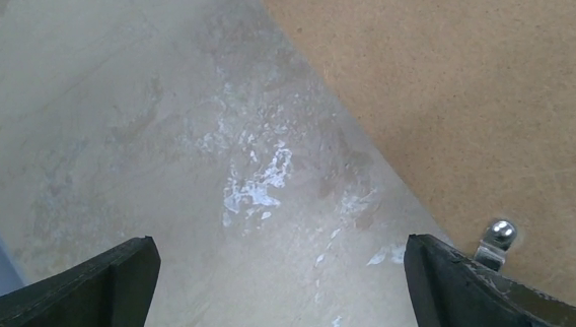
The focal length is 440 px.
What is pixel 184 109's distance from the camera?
35.0 cm

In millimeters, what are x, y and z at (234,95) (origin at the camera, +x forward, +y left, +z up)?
(339, 41, 52)

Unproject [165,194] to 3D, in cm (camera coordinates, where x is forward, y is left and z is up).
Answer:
(35.7, 9.9, -2.5)

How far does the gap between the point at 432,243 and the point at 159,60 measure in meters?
0.287

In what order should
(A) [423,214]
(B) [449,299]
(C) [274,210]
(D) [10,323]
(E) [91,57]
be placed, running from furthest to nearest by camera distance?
1. (E) [91,57]
2. (C) [274,210]
3. (A) [423,214]
4. (B) [449,299]
5. (D) [10,323]

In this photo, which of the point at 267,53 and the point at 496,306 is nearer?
the point at 496,306

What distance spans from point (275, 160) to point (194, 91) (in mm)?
85

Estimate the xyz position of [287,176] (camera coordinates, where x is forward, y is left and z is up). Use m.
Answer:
(0.332, 0.000, -0.010)

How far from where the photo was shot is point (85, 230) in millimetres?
376

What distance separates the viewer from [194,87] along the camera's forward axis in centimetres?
34.7

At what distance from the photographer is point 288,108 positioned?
33.0cm

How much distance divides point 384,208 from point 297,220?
2.61 inches

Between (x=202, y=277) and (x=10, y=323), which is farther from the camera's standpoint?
(x=202, y=277)

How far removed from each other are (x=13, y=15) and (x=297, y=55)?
0.834ft

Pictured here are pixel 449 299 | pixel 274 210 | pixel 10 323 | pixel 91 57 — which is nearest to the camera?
pixel 10 323

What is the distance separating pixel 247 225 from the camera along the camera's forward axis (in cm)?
34.1

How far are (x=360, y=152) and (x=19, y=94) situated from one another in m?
0.298

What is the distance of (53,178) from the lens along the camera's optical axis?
381 mm

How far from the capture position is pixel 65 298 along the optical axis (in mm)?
92

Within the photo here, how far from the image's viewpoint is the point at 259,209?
13.34 inches

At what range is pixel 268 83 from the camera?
0.333m

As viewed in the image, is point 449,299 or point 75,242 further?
point 75,242

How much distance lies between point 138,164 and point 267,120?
11.5cm
